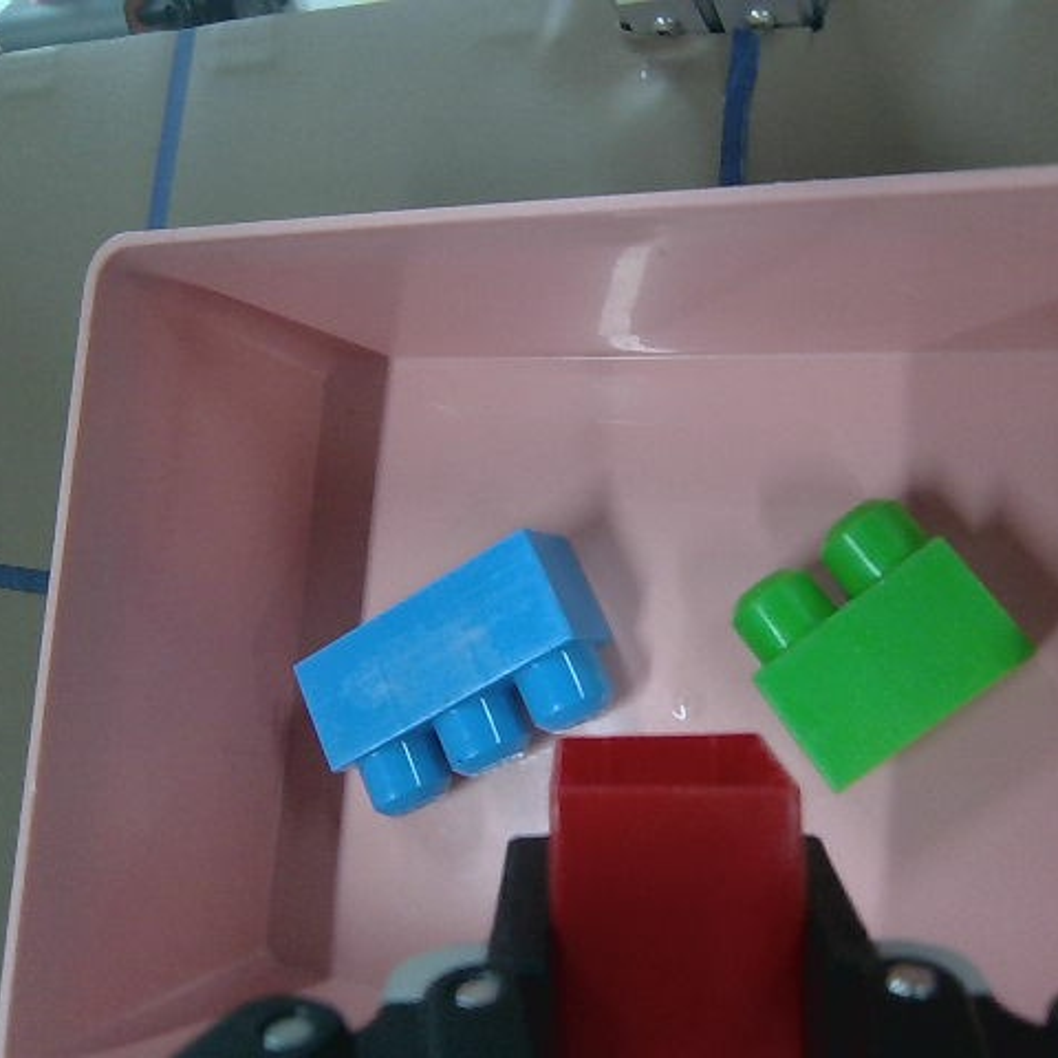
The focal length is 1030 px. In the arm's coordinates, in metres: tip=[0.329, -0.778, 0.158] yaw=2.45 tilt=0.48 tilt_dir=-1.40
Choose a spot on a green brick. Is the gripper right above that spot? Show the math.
Green brick: pixel (865, 673)
Spot straight below the gripper: (664, 898)
Error right in the picture ~ 0.019 m
Error up in the picture ~ 0.039 m
Picture right, in the arm's axes = (cos(yaw), sin(yaw)) = (cos(2.45), sin(2.45)) = (-0.770, 0.638)
Picture up, in the arm's axes = (-sin(yaw), cos(yaw)) = (-0.638, -0.770)
Move = error right * picture right + error up * picture up = 0.019 * (-0.770, 0.638) + 0.039 * (-0.638, -0.770) = (-0.040, -0.018) m
Goal = tip + move = (0.329, -0.778) + (-0.040, -0.018) = (0.289, -0.796) m
Length of the move = sqrt((-0.040)**2 + (-0.018)**2) = 0.044 m
Lined up (within 0.02 m)? 0.044 >= 0.02, so no
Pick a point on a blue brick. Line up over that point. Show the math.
Blue brick: pixel (435, 688)
Spot straight below the gripper: (664, 898)
Error right in the picture ~ -0.111 m
Error up in the picture ~ 0.039 m
Picture right, in the arm's axes = (cos(yaw), sin(yaw)) = (cos(2.45), sin(2.45)) = (-0.770, 0.638)
Picture up, in the arm's axes = (-sin(yaw), cos(yaw)) = (-0.638, -0.770)
Move = error right * picture right + error up * picture up = -0.111 * (-0.770, 0.638) + 0.039 * (-0.638, -0.770) = (0.061, -0.101) m
Goal = tip + move = (0.329, -0.778) + (0.061, -0.101) = (0.390, -0.879) m
Length of the move = sqrt(0.061**2 + (-0.101)**2) = 0.118 m
Lined up to begin with (within 0.02 m)? 0.118 >= 0.02, so no
